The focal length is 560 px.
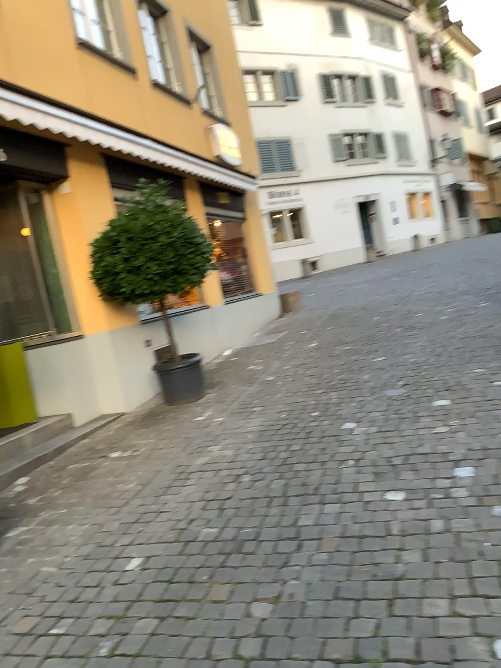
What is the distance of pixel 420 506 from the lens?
272 centimetres

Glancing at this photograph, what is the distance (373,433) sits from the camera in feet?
12.6

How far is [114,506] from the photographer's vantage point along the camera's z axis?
3500mm

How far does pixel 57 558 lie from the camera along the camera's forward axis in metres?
2.97

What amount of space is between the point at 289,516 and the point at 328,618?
0.84m

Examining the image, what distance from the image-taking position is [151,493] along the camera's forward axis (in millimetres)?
3600

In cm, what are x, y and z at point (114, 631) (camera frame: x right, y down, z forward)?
(-54, 123, 225)

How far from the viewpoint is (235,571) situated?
2492 mm

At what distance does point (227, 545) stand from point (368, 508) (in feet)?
2.38

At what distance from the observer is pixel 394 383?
492 cm

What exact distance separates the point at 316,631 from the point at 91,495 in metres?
2.16

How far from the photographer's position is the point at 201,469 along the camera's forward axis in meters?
3.84

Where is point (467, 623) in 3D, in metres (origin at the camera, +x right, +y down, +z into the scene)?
(0.74, 1.01, 1.90)

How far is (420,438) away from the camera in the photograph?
11.7ft

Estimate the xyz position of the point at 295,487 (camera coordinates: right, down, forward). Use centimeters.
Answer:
(26, 93, 323)
